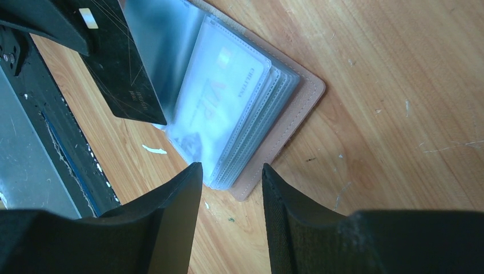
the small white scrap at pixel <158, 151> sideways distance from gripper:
left: 68 mm
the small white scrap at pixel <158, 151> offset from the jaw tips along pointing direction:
52 mm
